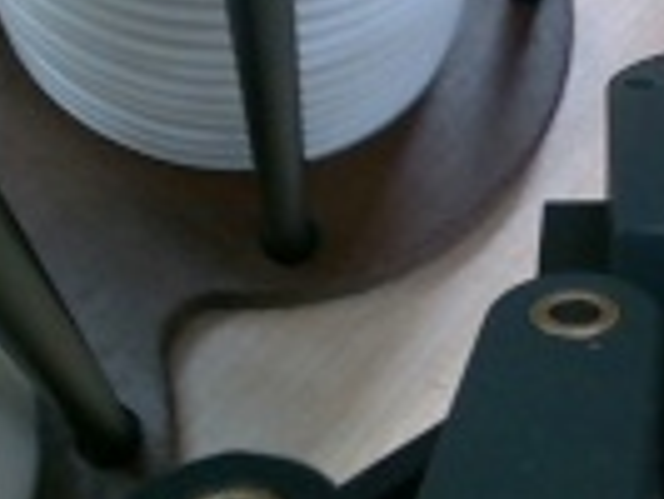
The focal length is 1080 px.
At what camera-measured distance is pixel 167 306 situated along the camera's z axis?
174 millimetres

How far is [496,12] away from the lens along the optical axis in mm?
192

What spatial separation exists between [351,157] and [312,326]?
2.8 cm

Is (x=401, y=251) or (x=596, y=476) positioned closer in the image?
(x=596, y=476)

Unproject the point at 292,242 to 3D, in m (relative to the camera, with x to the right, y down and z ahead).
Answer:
(-0.005, -0.001, 0.168)

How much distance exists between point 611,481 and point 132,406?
0.399 feet

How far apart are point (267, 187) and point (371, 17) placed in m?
0.026

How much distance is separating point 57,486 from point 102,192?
4.3 centimetres

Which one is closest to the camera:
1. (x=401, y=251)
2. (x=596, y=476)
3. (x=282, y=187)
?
(x=596, y=476)

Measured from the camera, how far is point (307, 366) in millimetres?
183

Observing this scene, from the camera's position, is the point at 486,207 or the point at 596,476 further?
the point at 486,207

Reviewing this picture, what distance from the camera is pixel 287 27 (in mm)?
109

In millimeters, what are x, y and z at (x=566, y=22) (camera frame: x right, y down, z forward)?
(43, -41, 192)

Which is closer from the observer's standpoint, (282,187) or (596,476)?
(596,476)

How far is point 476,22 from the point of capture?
191 millimetres

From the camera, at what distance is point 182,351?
0.600 feet

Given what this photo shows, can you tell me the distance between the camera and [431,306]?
0.610 ft

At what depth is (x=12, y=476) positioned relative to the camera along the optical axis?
0.501 ft

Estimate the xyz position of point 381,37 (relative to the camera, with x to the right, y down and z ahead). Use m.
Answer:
(0.007, -0.030, 0.154)

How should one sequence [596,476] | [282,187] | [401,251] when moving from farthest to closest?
[401,251], [282,187], [596,476]

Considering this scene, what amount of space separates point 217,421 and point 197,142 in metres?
0.043

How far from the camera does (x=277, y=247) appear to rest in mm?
171
